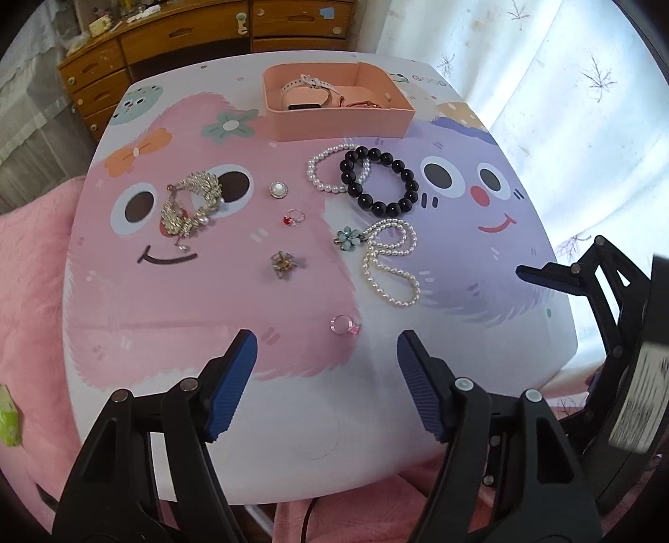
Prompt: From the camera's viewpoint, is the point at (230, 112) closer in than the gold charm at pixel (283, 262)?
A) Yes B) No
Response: B

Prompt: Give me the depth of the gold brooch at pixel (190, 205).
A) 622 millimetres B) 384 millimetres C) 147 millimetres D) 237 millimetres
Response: D

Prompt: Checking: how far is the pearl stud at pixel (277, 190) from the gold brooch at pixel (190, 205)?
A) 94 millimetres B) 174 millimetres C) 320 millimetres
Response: A

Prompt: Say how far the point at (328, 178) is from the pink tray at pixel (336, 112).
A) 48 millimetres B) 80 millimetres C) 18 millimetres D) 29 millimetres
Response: B

